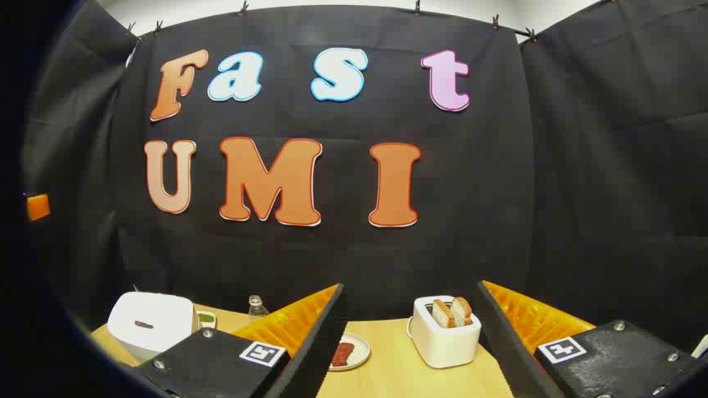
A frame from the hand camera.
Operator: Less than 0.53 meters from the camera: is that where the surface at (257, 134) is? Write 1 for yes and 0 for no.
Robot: 0
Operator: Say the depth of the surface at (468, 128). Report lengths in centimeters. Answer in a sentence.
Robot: The depth of the surface at (468, 128) is 85.4 centimeters.
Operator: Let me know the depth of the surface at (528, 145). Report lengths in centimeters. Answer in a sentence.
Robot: The distance between the lens and the surface at (528, 145) is 85.0 centimeters.
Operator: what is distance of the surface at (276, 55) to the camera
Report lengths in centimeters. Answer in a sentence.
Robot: Relative to the camera, the surface at (276, 55) sits at a depth of 81.3 centimeters.
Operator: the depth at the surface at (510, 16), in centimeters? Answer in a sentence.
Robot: The surface at (510, 16) has a depth from the camera of 106.6 centimeters.
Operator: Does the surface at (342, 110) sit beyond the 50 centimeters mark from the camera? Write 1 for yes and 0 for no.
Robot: 1
